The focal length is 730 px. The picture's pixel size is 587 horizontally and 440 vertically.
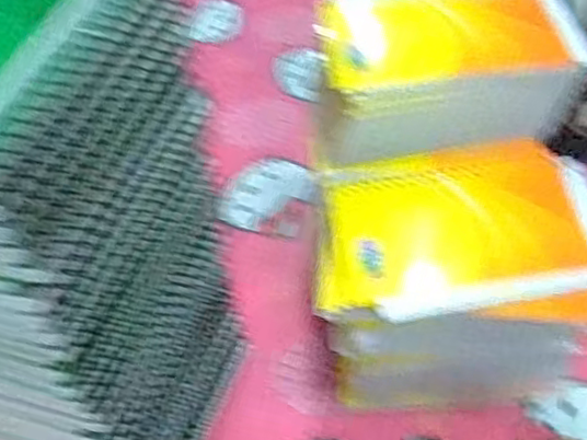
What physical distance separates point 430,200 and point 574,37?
12.2cm

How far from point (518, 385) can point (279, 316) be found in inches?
6.24

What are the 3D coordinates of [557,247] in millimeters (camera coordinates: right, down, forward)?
(137, 14, 371)

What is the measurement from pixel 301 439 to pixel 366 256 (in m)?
0.130

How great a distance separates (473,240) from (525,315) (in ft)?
0.158

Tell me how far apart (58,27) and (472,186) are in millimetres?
244

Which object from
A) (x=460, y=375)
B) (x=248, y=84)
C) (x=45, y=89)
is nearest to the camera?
(x=45, y=89)

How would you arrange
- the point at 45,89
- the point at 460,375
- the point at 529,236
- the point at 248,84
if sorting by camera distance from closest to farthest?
the point at 45,89 → the point at 529,236 → the point at 460,375 → the point at 248,84

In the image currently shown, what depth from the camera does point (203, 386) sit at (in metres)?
0.435

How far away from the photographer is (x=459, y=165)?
41.3cm

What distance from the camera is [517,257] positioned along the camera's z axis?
371 millimetres

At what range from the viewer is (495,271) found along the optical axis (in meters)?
0.368

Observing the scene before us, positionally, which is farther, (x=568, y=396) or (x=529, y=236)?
(x=568, y=396)

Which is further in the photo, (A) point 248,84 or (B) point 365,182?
(A) point 248,84

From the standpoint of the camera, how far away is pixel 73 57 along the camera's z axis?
24.8 cm

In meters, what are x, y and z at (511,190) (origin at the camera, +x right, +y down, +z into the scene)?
(0.121, -0.016, 0.396)

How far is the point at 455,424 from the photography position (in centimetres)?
43.7

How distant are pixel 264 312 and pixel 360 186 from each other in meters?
0.127

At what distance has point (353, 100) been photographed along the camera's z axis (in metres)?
0.390

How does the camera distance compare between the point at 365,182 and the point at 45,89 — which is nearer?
the point at 45,89

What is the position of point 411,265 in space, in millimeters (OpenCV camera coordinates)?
(62, 24, 377)

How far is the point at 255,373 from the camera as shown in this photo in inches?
18.19

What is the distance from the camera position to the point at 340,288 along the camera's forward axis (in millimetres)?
380
